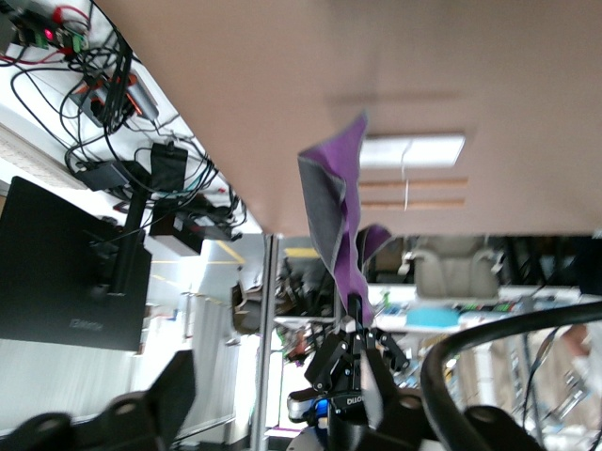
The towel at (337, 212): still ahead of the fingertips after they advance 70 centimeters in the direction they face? No
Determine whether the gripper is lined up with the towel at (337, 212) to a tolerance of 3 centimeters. No
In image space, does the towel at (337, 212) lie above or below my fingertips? Above
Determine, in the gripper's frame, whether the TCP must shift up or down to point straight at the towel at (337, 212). Up
